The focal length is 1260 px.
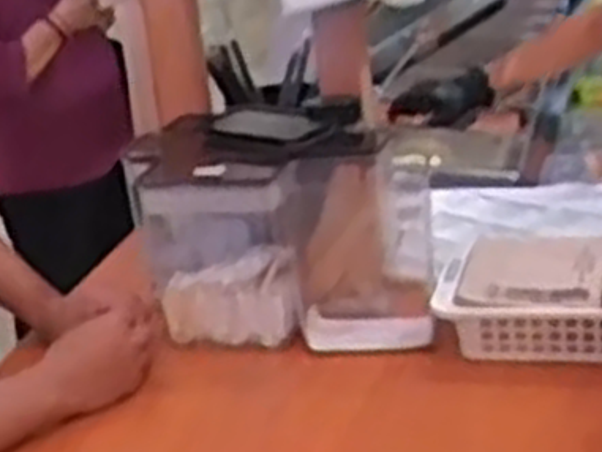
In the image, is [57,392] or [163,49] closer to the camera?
[57,392]

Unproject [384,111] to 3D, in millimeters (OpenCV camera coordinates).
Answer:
(123, -169, 1864)

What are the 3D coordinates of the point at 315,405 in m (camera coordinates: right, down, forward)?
(0.012, 0.154, 1.080)

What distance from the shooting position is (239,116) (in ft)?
4.362

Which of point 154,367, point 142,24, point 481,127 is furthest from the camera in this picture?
point 481,127

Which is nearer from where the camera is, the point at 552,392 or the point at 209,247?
the point at 552,392

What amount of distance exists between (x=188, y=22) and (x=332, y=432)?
526mm

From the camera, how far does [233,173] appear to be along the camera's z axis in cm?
120.2

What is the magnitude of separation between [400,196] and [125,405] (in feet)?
1.576

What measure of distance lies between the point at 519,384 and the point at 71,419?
1.278ft

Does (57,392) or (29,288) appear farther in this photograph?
(29,288)

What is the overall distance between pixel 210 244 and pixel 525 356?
334mm

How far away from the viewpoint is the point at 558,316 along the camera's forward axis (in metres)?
1.115

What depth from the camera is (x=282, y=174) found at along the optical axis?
116.5 centimetres

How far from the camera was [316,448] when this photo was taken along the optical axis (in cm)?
106.6

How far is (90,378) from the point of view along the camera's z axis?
1.130 m

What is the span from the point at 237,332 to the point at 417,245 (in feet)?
0.948

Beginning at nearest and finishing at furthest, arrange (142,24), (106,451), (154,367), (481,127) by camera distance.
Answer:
(106,451) → (154,367) → (142,24) → (481,127)

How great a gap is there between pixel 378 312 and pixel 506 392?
0.588 ft

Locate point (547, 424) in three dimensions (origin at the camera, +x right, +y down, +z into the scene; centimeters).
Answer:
(19.7, 15.9, 102.1)

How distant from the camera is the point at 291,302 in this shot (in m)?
1.213

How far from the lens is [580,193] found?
1.547 meters

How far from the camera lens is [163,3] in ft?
4.384
